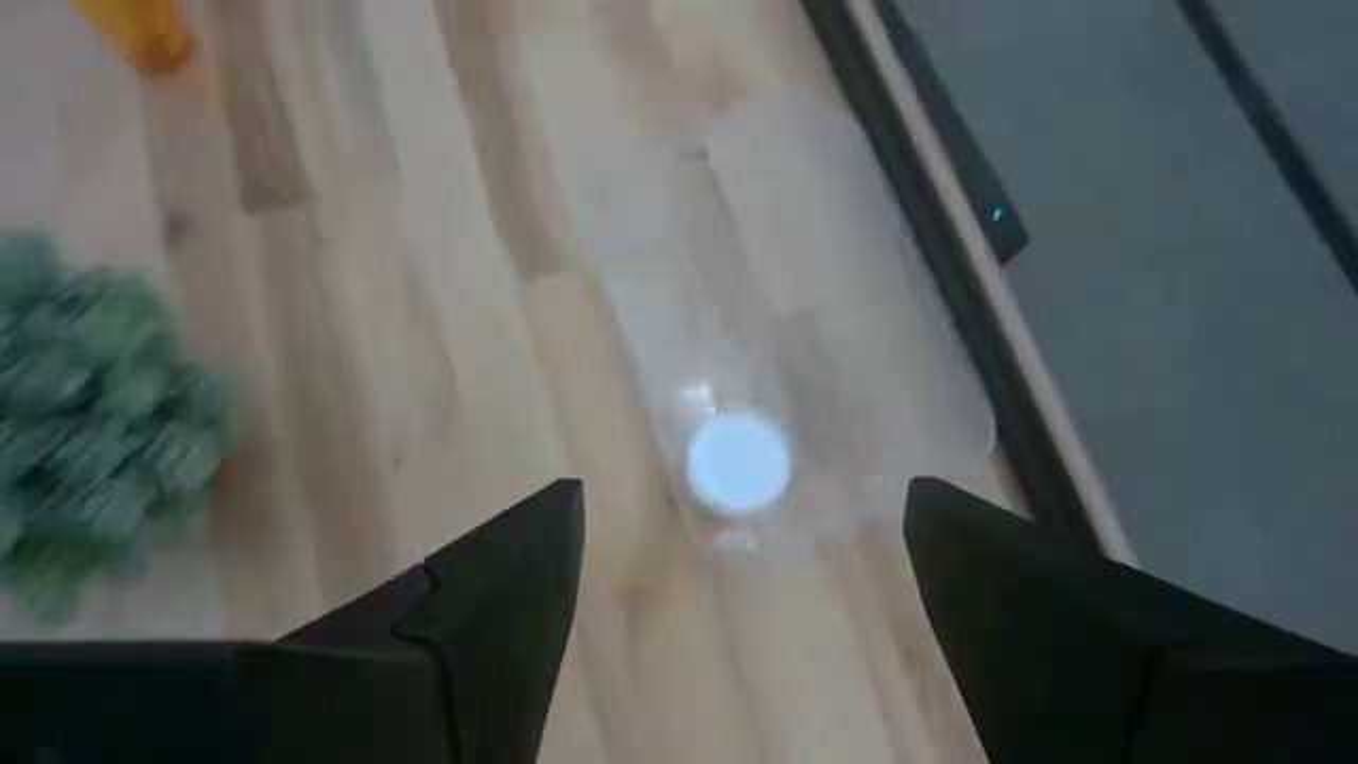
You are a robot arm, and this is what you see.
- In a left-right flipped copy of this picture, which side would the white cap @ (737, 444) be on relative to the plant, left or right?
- left
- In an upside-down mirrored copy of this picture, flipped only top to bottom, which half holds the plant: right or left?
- left
